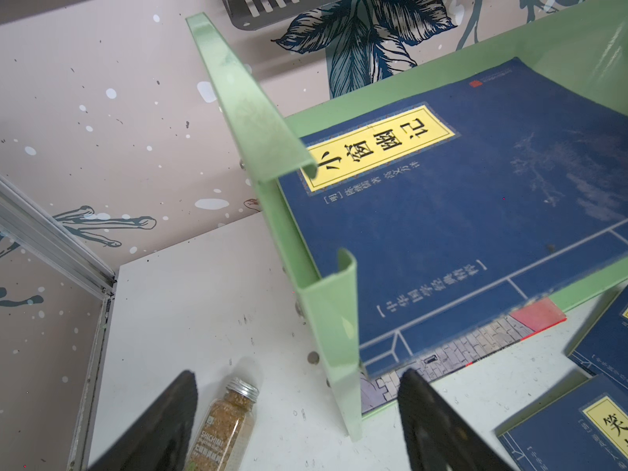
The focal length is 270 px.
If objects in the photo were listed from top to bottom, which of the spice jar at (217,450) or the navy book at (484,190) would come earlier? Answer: the navy book
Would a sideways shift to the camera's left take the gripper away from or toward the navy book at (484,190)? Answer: away from
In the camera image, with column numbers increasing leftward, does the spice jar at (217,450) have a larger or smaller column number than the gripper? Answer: larger
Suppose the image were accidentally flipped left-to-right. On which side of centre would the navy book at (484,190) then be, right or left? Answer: left
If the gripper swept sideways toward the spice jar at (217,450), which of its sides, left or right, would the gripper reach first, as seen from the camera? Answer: right
